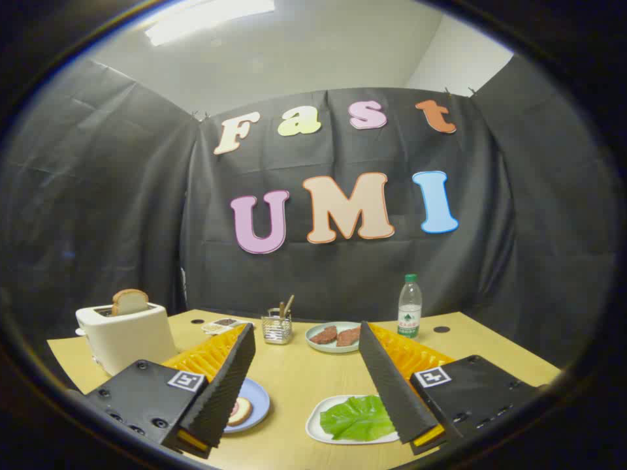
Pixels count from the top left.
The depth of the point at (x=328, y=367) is 42.6cm.
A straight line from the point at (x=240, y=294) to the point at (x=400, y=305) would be 77.3cm long.
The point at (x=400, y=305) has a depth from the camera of 51.1cm.
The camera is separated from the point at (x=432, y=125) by 91.0cm.
